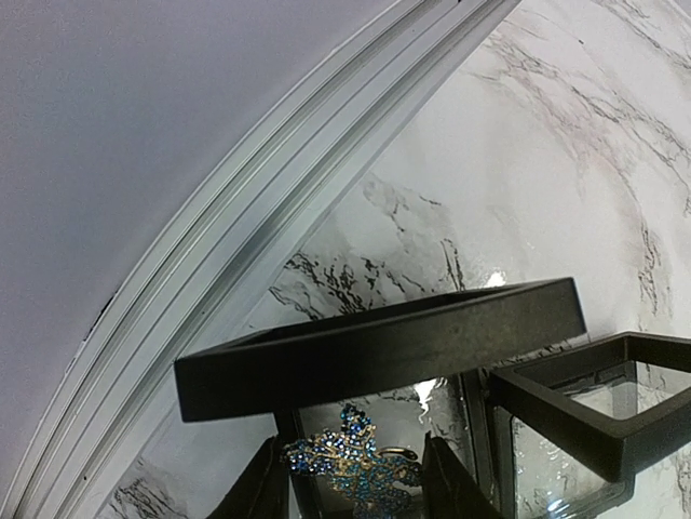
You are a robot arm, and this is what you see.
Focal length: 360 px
<question>Tell me the distance from the camera to the surface at (636, 393). Give it in inches.</question>
<answer>Estimated at 4.9 in.</answer>
<question>Is the surface at (484, 116) more distant from the camera than 7.1 in?</question>
<answer>No.</answer>
<question>Would you say the surface at (381, 410) is behind the surface at (615, 465), depth-wise, from the camera's view?</question>
<answer>Yes.</answer>
<question>How far from the surface at (381, 410) is the surface at (530, 93) in inches?</question>
<answer>Straight line: 5.8 in.</answer>
<question>Give me the depth of the surface at (424, 117). Give it in inches.</question>
<answer>The depth is 5.4 in.</answer>
